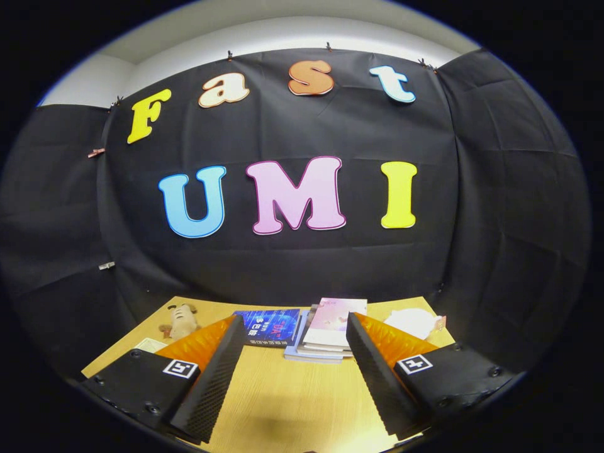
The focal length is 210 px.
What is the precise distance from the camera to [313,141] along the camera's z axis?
0.749 metres

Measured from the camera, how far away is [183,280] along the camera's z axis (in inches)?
34.80

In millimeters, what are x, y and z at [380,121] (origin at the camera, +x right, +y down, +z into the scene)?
(332, -510, 724)

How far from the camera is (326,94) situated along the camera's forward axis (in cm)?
71.0

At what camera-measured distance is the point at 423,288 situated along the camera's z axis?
0.847 meters

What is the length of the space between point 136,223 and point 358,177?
111.4 centimetres

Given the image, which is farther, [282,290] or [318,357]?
[282,290]

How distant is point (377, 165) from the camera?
0.759 metres

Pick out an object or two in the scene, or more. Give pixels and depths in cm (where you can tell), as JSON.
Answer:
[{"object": "light wooden bench", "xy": [291, 402]}, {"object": "black cloth wall", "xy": [291, 264], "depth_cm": 83.4}, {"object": "dark blue book", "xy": [269, 326], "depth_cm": 57.4}, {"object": "small tan plush toy", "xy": [180, 321], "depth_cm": 57.5}]

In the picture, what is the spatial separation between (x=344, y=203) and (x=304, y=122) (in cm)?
41.2

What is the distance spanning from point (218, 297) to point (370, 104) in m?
1.229

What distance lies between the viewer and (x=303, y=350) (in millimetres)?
463

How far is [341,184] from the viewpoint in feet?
2.550

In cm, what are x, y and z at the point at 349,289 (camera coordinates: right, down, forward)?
(20.9, 31.5, 84.8)

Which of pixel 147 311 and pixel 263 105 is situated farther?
pixel 147 311

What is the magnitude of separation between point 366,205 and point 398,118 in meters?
0.483

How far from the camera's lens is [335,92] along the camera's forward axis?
706 mm

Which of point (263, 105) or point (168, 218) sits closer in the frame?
point (263, 105)
